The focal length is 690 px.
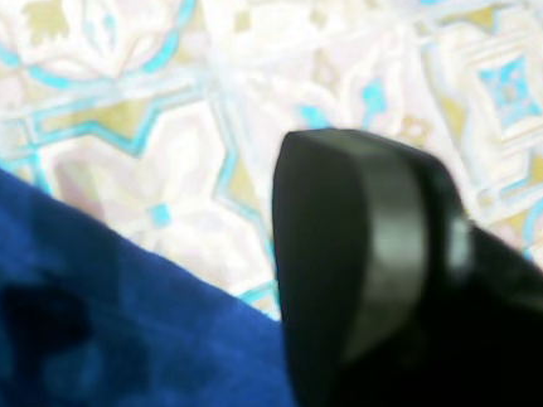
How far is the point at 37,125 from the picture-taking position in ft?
0.67

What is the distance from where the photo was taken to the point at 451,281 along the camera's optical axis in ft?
0.27

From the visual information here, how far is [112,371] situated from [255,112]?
0.11m

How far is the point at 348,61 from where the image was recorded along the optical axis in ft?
0.92

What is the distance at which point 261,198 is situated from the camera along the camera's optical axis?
9.49 inches

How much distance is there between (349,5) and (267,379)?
0.511 feet

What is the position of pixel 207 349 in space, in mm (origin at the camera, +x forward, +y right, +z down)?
(209, -20, 45)

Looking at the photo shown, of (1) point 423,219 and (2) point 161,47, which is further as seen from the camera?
(2) point 161,47

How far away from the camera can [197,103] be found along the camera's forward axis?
0.24 metres

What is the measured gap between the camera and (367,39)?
289 millimetres

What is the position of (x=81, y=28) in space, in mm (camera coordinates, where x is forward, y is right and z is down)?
(221, -63, -59)

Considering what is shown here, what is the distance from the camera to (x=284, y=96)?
0.26 meters

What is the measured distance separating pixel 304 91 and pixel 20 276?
0.13 metres

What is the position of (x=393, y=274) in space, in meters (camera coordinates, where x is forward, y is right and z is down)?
(0.080, 0.013, 0.008)

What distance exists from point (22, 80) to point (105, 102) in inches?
1.10

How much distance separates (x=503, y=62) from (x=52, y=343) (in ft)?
0.78

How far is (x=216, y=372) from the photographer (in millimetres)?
208

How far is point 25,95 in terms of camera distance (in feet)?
0.67
